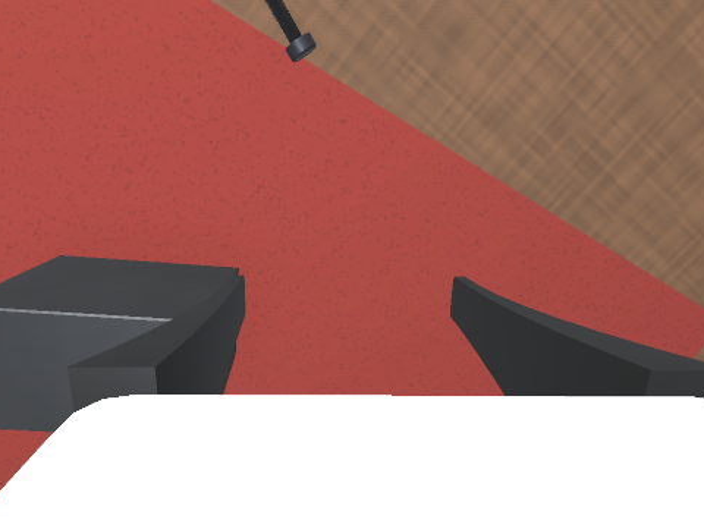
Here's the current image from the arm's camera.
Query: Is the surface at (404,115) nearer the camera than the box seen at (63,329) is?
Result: no
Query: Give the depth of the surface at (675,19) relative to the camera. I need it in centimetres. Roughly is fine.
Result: 25 centimetres, roughly.
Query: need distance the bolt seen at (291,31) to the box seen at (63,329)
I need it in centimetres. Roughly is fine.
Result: Approximately 18 centimetres.
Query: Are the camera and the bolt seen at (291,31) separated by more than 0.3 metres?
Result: no
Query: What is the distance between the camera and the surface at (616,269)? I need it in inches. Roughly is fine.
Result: Roughly 11 inches from the viewpoint.
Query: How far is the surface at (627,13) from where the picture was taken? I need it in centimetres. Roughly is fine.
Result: It's 24 centimetres away.
